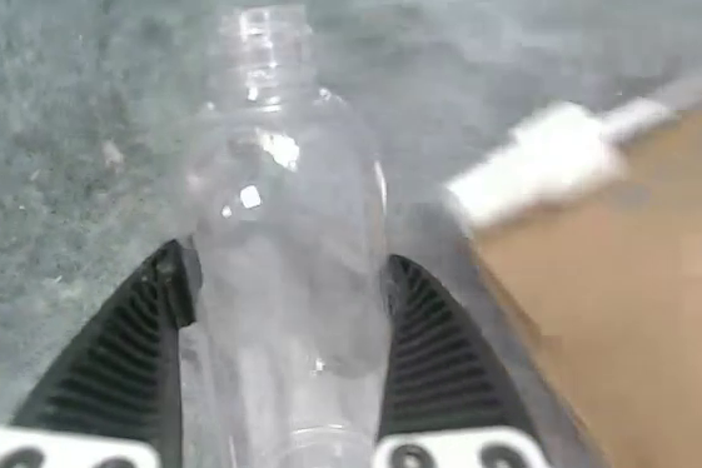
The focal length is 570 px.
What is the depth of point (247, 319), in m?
0.161
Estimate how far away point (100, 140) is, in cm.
16.0
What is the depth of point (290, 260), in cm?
15.7
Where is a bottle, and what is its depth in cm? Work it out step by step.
Position in the image: (285, 184)
Edge pixels: (195, 245), (383, 238)
Span in the image = sqrt((383 - 195)^2 + (245 - 238)^2) = 188 px
Physical span: about 5.5 cm
Distance = focal length * physical span / span in the image = 570 * 5.5 / 188 = 16.7 cm
